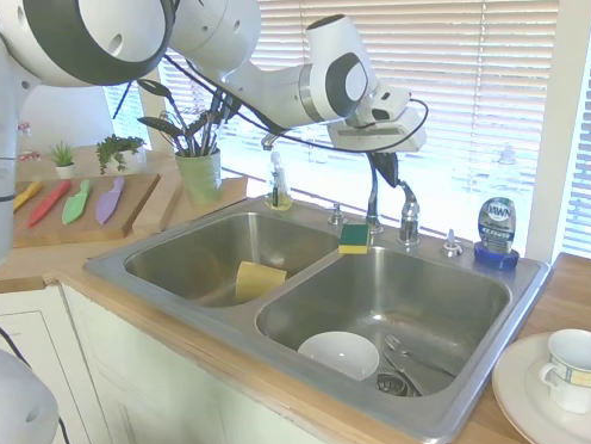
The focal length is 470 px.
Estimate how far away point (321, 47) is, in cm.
70.6
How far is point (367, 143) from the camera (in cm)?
88.0
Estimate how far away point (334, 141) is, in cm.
92.6
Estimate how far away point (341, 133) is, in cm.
90.1
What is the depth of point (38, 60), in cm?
36.4
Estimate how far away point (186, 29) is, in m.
0.474
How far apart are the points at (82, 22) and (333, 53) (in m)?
0.422
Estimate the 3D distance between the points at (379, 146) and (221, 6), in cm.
43.4
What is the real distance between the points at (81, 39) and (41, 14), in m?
0.029
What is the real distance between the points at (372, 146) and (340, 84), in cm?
20.9
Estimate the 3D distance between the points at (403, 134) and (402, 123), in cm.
2.7
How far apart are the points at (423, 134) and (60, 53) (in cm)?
58.8
